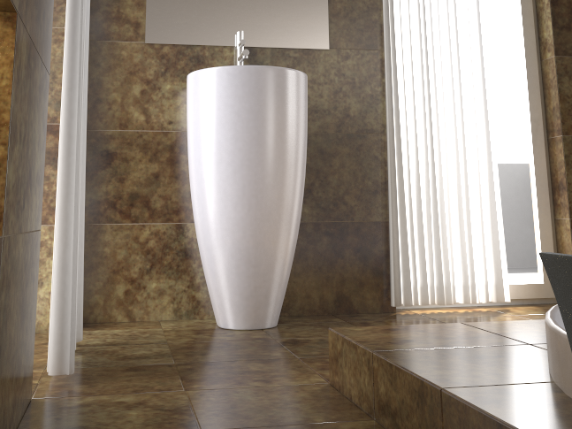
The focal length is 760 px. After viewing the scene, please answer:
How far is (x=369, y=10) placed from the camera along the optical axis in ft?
10.5

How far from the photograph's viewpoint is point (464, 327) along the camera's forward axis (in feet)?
6.24

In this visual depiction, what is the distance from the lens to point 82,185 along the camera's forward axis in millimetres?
2397

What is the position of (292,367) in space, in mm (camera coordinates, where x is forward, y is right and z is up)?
(2111, 15, -382)

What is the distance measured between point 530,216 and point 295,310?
3.59 meters

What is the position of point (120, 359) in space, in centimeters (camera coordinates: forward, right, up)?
(224, -46, -39)

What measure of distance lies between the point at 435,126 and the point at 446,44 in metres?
0.36

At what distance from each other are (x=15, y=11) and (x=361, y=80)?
215 centimetres

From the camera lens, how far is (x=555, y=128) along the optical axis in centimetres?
343

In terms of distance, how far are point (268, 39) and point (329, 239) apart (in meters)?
0.85

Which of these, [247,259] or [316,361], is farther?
[247,259]

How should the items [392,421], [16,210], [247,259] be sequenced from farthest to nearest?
[247,259]
[392,421]
[16,210]

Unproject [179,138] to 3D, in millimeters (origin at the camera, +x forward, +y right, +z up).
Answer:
(3038, -421, 299)

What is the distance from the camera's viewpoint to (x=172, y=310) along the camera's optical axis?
9.96 feet

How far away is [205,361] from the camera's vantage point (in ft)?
7.23

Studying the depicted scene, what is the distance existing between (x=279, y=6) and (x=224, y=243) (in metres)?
1.05

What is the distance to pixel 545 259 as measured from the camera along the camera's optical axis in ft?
3.59

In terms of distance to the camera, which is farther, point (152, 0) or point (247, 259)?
point (152, 0)

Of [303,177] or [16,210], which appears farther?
[303,177]

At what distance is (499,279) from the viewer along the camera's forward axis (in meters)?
3.24

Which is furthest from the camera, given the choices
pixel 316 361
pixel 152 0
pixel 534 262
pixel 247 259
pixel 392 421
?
pixel 534 262

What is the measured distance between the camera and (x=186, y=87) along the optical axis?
9.98 feet

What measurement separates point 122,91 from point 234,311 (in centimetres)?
96
